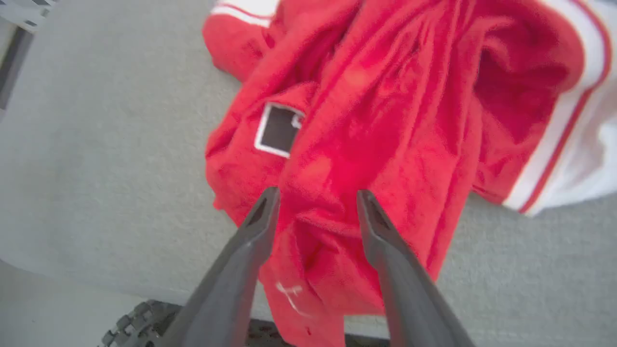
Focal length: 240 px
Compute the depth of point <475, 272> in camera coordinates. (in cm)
Close to 13.4 centimetres.

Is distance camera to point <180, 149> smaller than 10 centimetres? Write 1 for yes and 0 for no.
0

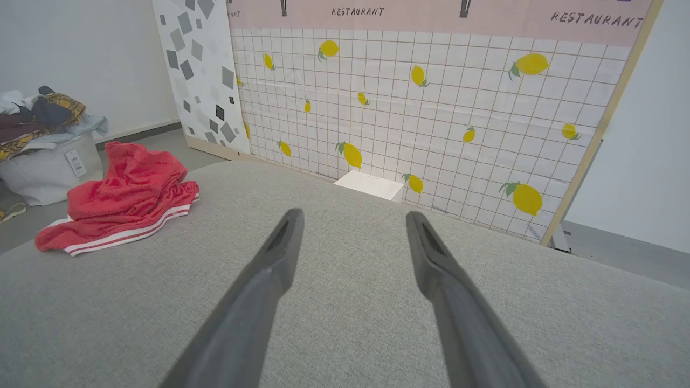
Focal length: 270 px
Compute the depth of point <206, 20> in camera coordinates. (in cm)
Close to 109.8 centimetres.

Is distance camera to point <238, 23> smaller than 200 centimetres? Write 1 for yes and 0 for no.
1

